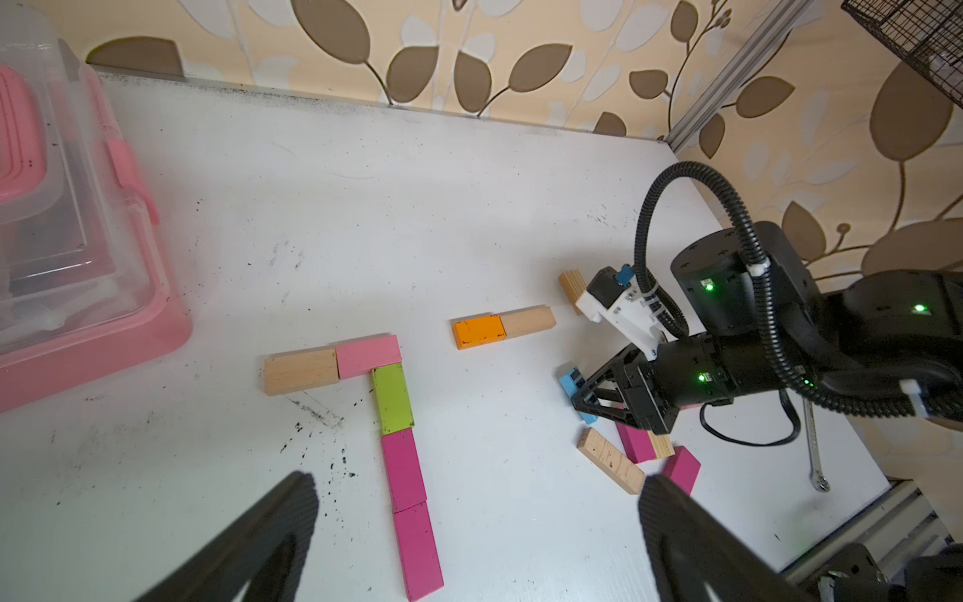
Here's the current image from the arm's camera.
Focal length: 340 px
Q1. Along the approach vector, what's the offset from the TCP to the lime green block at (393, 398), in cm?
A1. 18.5 cm

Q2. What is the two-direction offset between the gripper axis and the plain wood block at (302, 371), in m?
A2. 0.163 m to the left and 0.105 m down

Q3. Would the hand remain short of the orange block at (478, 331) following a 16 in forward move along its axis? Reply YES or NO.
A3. NO

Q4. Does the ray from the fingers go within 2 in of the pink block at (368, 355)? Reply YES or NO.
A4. NO

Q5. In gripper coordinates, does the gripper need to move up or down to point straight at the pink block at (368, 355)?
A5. down

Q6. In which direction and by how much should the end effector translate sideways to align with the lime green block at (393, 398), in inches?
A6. 3.3 in to the left

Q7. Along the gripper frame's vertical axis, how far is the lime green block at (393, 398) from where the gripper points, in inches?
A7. 5.3 in down

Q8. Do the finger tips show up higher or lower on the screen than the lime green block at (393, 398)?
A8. lower

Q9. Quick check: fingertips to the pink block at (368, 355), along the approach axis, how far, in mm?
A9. 211 mm

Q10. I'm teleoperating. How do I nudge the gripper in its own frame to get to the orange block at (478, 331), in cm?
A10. 0.2 cm to the left, 11.5 cm down and 26.4 cm forward

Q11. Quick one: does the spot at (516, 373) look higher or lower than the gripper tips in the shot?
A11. higher

